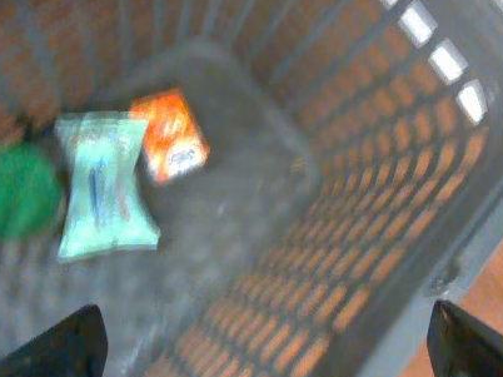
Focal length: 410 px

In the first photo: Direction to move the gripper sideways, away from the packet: right.
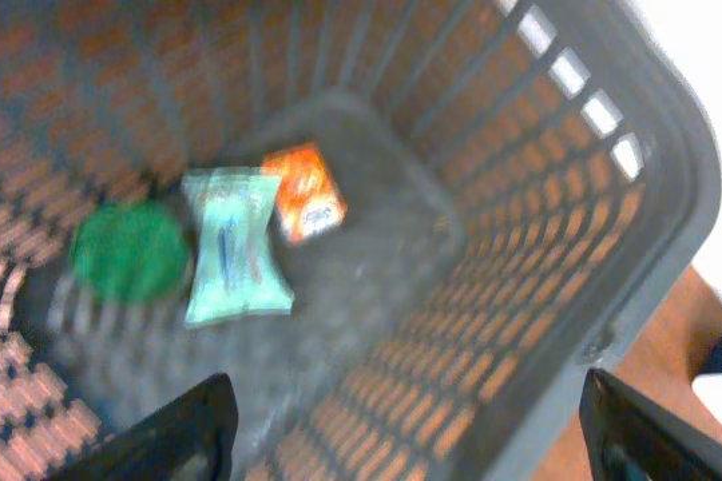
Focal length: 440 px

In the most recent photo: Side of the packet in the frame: left.
